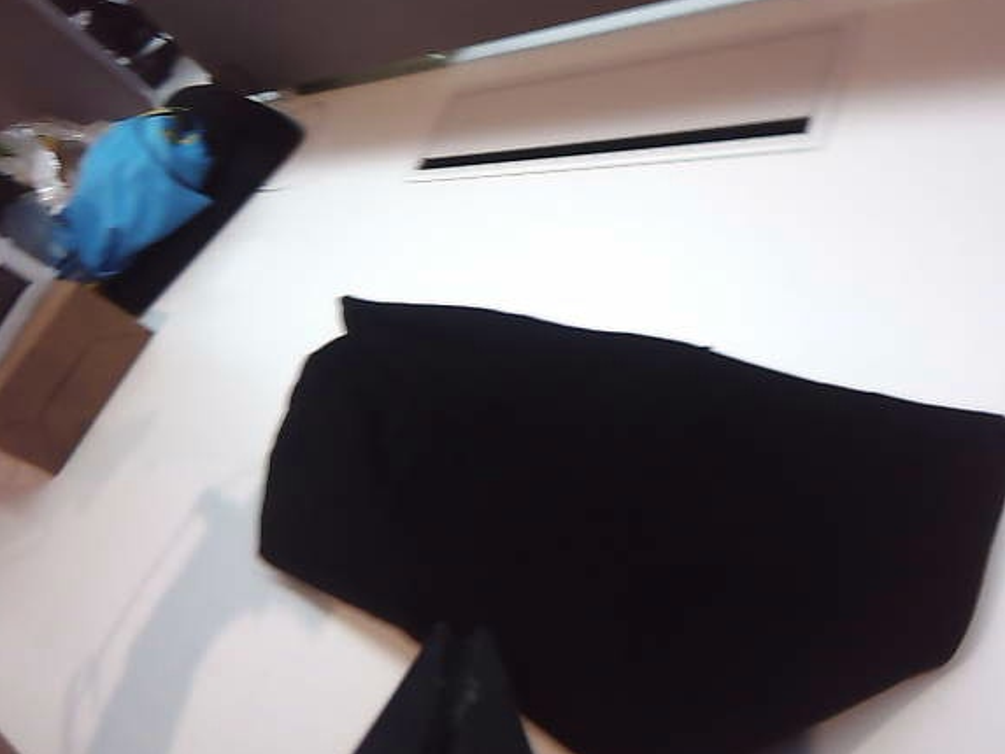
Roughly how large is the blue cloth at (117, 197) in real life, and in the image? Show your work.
Physical size ≈ 19.2 cm
Edges: (60, 241), (201, 134)
Size in the image = √((201 - 60)² + (241 - 134)²) = 177 px
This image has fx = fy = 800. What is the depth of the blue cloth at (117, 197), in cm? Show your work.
Distance = focal length × physical size / size in the image = 800 × 19.2 / 177 = 86.8 cm
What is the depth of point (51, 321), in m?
0.774
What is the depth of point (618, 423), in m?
0.446
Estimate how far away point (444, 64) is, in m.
0.824
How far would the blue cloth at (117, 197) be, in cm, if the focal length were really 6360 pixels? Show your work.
Distance = focal length × physical size / size in the image = 6360 × 19.2 / 177 = 689.9 cm
